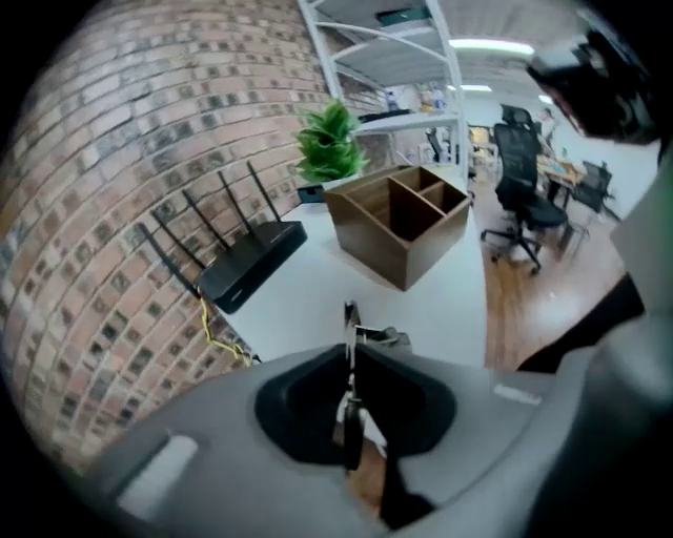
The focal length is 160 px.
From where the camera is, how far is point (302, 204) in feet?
2.026

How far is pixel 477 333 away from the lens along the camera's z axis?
0.135 metres

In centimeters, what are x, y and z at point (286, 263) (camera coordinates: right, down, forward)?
(-11.5, -0.8, 31.3)

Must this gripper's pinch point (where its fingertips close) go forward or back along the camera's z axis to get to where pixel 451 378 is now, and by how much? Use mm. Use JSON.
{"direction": "back", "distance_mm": 58}

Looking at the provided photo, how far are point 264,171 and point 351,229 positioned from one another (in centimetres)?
45.4

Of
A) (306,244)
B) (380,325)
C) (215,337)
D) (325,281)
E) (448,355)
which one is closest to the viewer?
(448,355)

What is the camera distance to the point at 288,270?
29.1 cm

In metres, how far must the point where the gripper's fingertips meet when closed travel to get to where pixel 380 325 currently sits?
0.075

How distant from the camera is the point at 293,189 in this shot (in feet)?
1.897

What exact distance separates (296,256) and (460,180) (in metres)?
0.670

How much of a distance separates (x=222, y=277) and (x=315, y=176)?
31.4 cm

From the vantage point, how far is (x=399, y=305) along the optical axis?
189 mm

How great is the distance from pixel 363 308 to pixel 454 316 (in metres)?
0.112

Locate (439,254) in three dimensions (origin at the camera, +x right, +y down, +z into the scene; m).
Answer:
(0.145, -0.019, 0.218)

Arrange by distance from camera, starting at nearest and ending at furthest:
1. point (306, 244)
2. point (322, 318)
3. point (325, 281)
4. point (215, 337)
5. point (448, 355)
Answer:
point (448, 355), point (322, 318), point (325, 281), point (306, 244), point (215, 337)

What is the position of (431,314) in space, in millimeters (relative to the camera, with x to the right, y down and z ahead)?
(104, 56, 168)

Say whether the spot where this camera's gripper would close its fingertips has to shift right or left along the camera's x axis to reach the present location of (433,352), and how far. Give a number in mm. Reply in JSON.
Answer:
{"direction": "right", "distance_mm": 84}

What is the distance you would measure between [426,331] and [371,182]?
0.700ft

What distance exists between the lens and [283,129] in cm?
46.4

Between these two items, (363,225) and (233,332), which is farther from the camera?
(233,332)

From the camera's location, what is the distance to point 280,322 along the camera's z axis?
20.6 centimetres

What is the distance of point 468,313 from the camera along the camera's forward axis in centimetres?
15.5

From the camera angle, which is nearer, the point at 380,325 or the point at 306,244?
the point at 380,325

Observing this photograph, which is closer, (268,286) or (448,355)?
(448,355)

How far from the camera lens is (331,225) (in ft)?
1.298

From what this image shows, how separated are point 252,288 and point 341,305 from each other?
16.8 cm

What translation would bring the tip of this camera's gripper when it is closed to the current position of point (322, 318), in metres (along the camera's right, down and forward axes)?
(-0.035, 0.014, 0.088)
